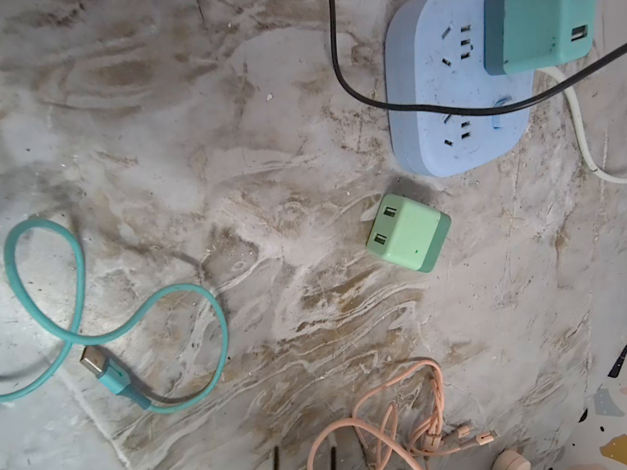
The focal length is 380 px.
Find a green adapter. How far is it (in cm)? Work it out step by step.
Pixel: (409, 231)
Opposite edges: (374, 221), (441, 245)
Apparent size = √((441 - 374)² + (245 - 221)²) = 71 px
Physical size ≈ 4.9 cm
Depth = focal length × physical size / apparent size = 380 × 4.9 / 71 = 26.2 cm
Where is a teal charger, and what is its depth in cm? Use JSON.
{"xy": [540, 18], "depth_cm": 18.7}
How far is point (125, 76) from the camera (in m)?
0.18
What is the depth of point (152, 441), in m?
0.24
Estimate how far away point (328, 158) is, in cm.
23.4
